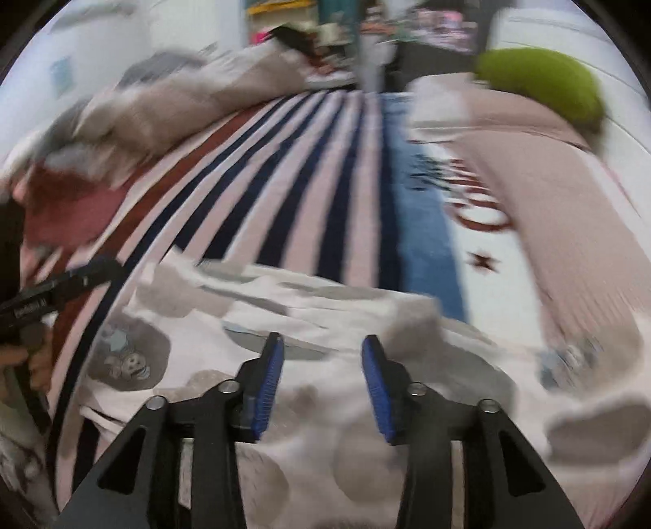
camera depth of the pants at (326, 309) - 9 inches.
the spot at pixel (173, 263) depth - 11 inches.
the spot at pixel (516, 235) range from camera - 10 inches.
